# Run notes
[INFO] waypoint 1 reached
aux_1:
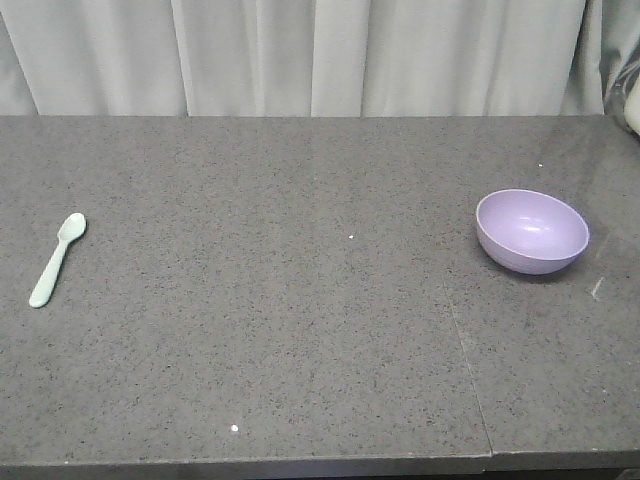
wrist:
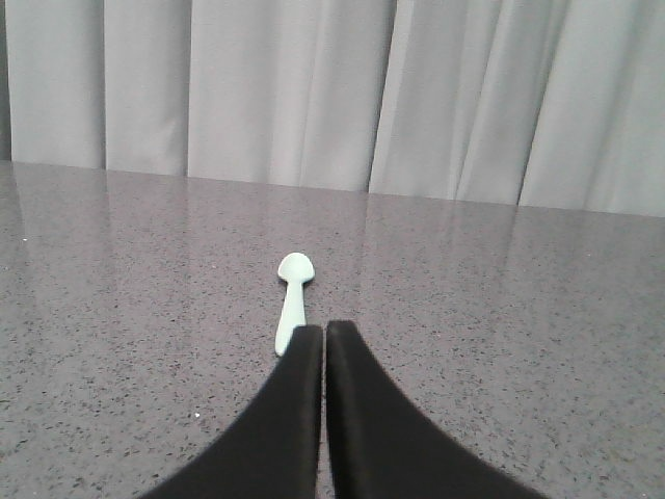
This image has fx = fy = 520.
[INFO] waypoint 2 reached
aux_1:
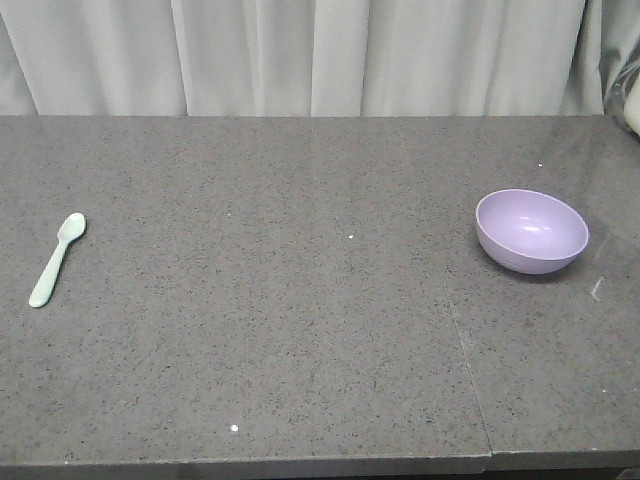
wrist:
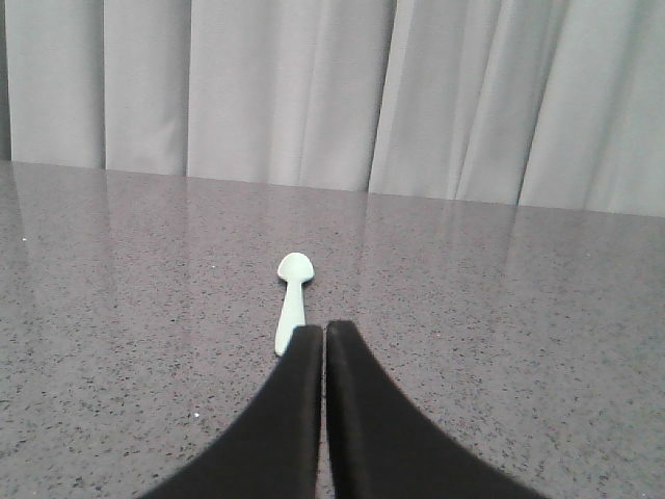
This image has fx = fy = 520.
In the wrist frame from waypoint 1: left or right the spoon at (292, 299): left
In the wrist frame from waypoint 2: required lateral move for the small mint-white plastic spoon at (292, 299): left
